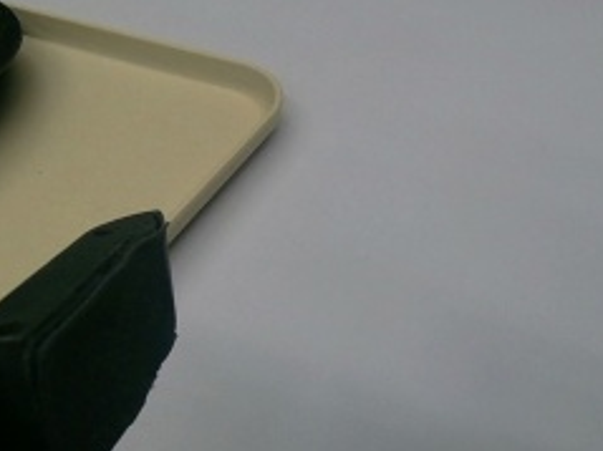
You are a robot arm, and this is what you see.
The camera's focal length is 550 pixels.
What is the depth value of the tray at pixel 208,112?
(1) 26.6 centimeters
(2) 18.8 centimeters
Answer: 1
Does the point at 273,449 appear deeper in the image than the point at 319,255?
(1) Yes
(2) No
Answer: 2
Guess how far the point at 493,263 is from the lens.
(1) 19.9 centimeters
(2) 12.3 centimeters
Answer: 1
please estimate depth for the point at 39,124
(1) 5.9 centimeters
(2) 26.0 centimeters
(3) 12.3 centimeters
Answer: 2
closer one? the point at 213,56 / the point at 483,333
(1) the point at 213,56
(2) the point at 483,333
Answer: 2
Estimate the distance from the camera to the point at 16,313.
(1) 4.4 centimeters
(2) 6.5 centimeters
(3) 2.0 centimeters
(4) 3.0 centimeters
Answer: 2
